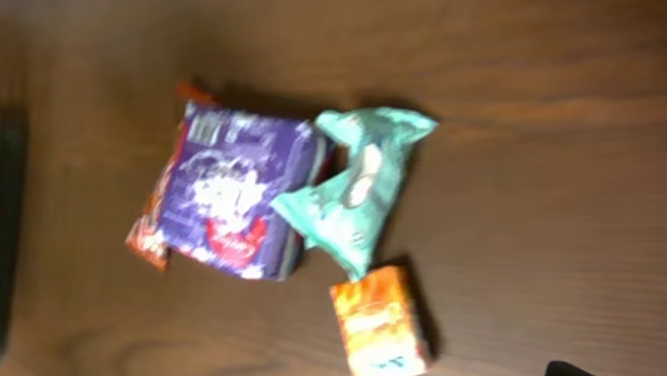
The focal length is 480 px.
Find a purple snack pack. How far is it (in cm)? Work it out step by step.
Position in the image: (252, 156)
Endpoints: (221, 269), (260, 116)
Size in pixels = √((260 - 221)² + (269 - 116)²) = 158 px
Physical size ≈ 12.1 cm
Depth = focal length × physical size / size in pixels = 480 × 12.1 / 158 = 36.8 cm
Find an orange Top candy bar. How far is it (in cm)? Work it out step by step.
Position in the image: (386, 345)
Endpoints: (343, 337), (415, 317)
Size in pixels = √((415 - 343)² + (337 - 317)²) = 75 px
Physical size ≈ 5.2 cm
Depth = focal length × physical size / size in pixels = 480 × 5.2 / 75 = 33.3 cm
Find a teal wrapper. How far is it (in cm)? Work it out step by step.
Position in the image: (337, 210)
Endpoints: (315, 245), (380, 107)
Size in pixels = √((380 - 315)² + (245 - 107)²) = 153 px
Physical size ≈ 10.9 cm
Depth = focal length × physical size / size in pixels = 480 × 10.9 / 153 = 34.2 cm
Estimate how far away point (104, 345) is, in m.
0.521
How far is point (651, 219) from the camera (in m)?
0.274
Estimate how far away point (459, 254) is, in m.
0.329
